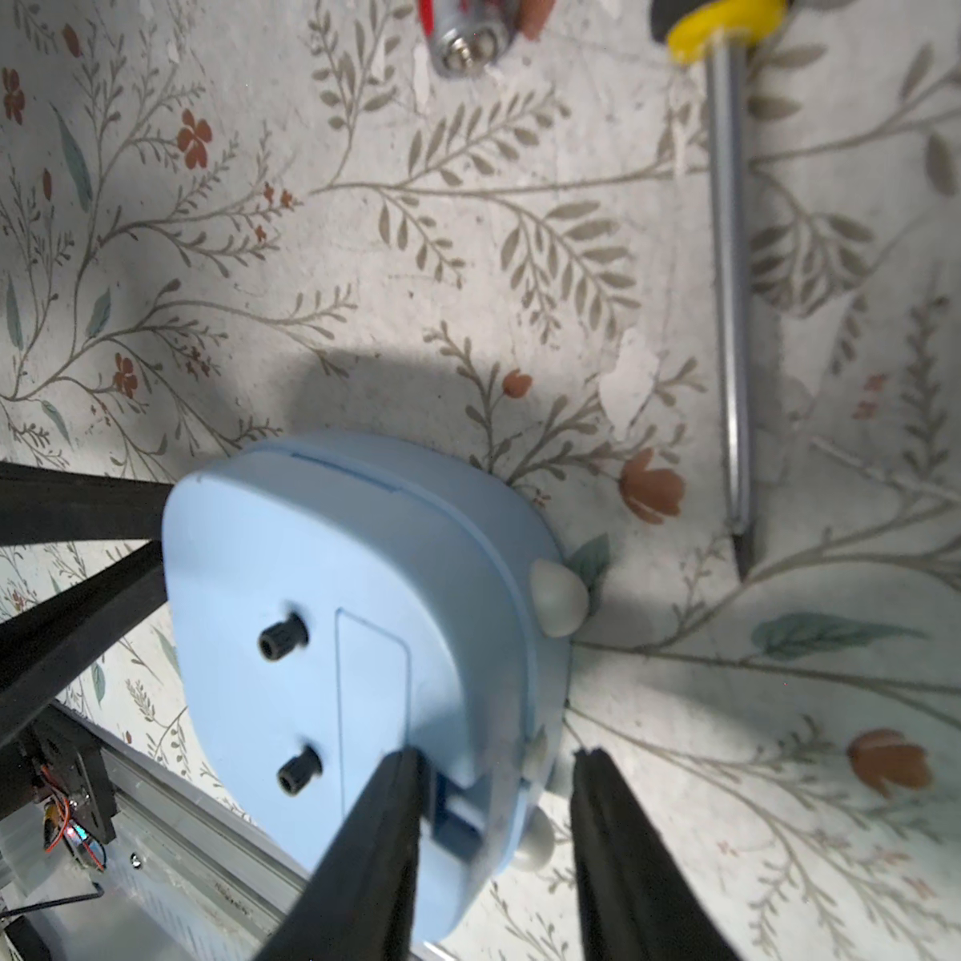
Figure out if the end effector must move up or down in its own image frame to point at the black-and-yellow-handled screwdriver.

up

How far is the black-and-yellow-handled screwdriver beyond where the jaws currently end, along the gripper axis?

about 2.1 cm

What is the lateral distance, with direction, from the gripper tips to the black-and-yellow-handled screwdriver?

2.6 cm right

